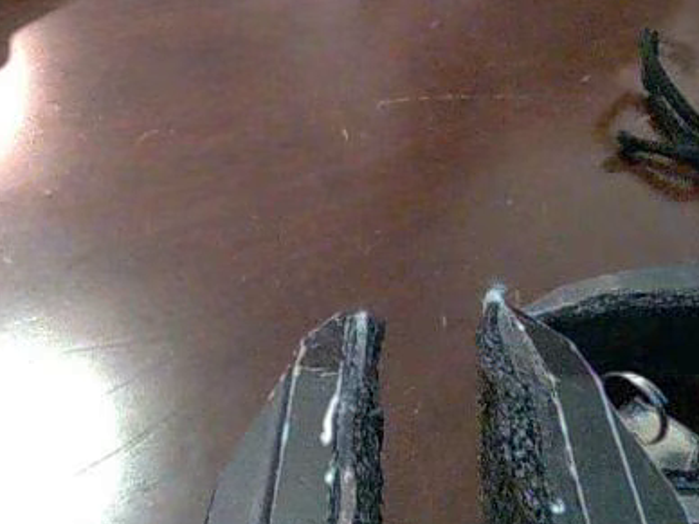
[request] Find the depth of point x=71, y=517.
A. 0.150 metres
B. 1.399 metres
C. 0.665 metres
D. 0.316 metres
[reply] A
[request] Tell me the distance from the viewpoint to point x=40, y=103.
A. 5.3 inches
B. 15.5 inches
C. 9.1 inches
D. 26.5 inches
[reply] C
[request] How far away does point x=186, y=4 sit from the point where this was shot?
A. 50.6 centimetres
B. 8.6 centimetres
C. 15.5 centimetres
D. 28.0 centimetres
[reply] D
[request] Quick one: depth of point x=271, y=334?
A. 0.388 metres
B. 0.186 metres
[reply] B
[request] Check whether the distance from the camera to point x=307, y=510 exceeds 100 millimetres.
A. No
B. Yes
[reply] A
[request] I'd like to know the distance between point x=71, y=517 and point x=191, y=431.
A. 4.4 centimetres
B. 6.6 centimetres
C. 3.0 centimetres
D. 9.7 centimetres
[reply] C
